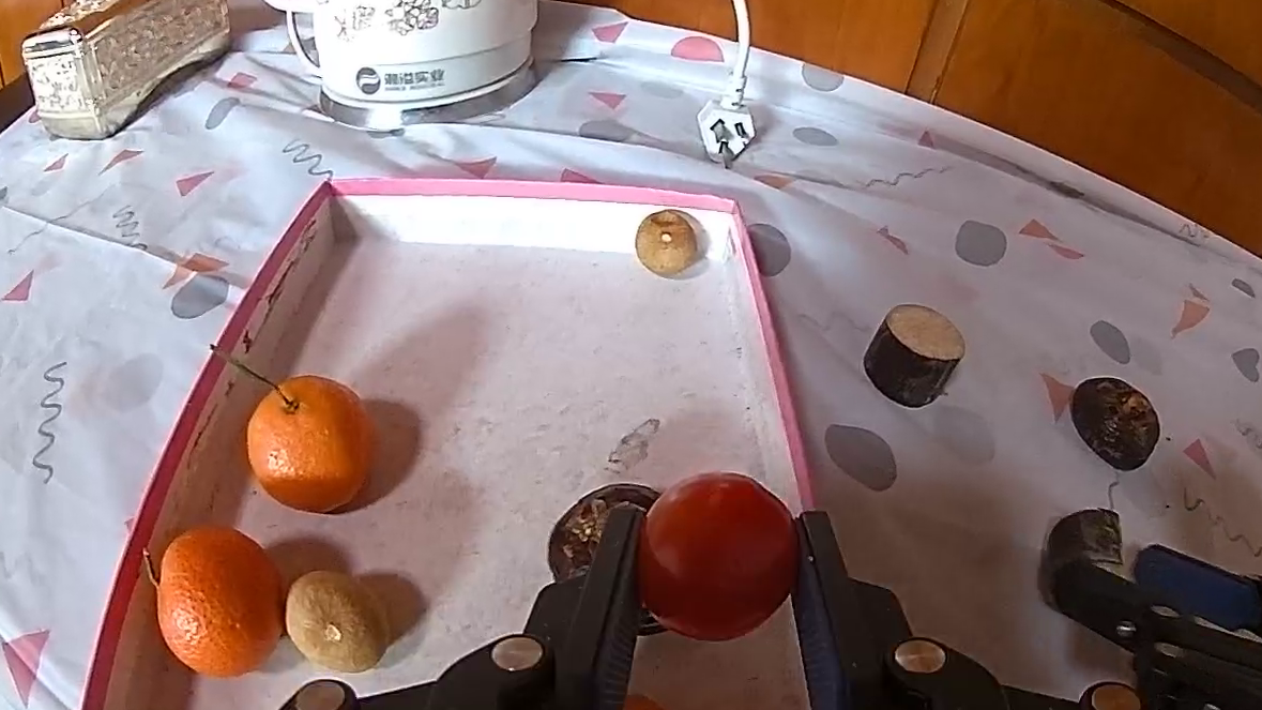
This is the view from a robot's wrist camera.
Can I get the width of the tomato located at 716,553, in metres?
0.027 metres
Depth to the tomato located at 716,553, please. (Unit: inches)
4.1 inches
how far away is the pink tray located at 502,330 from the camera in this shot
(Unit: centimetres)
23.8 centimetres
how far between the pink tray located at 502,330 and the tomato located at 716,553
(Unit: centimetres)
16.1 centimetres
